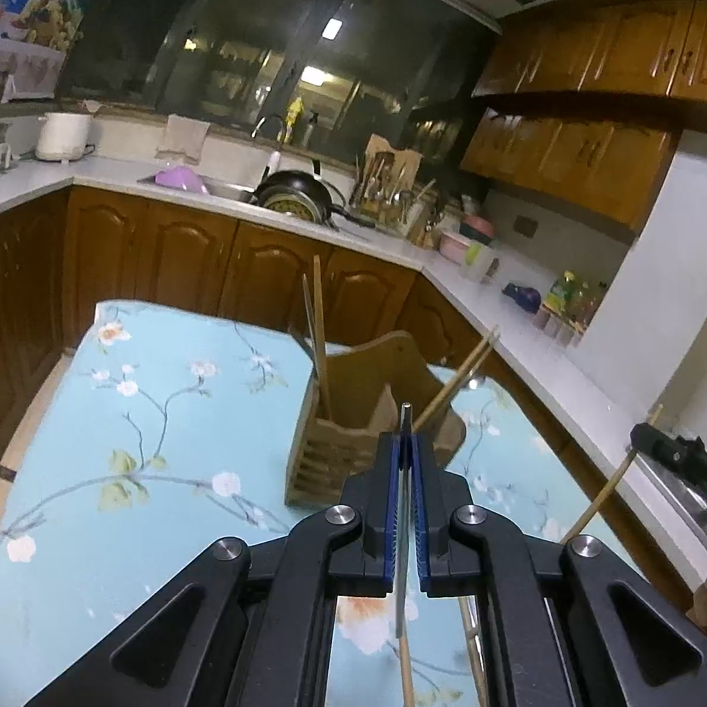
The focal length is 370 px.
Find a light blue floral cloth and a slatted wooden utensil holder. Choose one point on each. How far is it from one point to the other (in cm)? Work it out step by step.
Light blue floral cloth: at (159, 451), depth ≈ 30.4 cm
Slatted wooden utensil holder: at (384, 373), depth ≈ 35.4 cm
Difference in the image plane ≈ 24.5 cm
Depth difference = 35.4 − 30.4 = 5.0 cm
Straight-line distance = √(difference in the image plane² + depth difference²) = √(24.5² + 5.0²) = 25.0 cm
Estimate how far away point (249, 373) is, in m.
0.48
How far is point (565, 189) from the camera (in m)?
1.15
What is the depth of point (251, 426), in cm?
40.3
